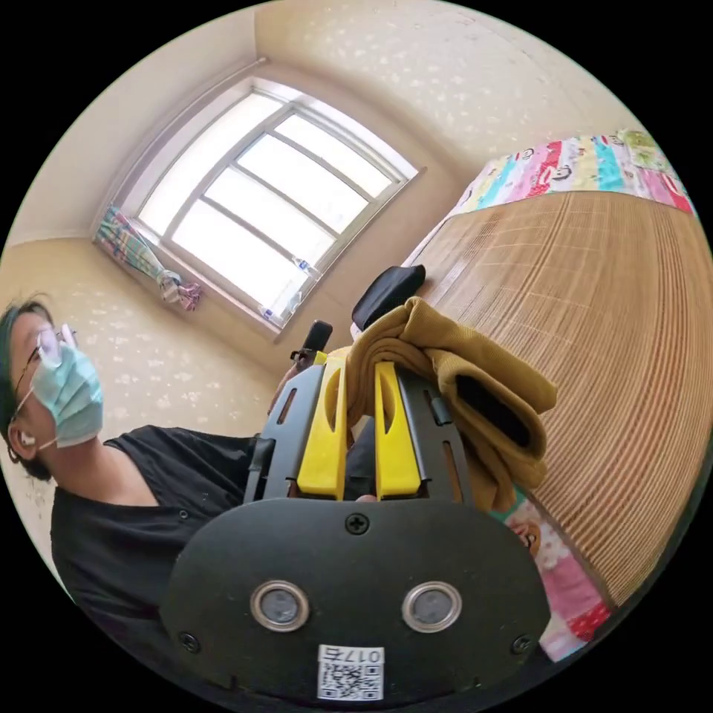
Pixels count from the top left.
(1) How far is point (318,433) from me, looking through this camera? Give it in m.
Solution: It's about 0.076 meters away.
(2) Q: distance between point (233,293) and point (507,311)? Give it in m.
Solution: 1.826 meters
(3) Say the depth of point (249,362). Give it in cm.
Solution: Looks like 158.6 centimeters.
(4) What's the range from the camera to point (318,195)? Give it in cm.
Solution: Roughly 143.2 centimeters.
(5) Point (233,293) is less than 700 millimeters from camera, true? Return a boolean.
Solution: false
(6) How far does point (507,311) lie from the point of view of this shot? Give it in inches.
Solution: Close to 15.7 inches.
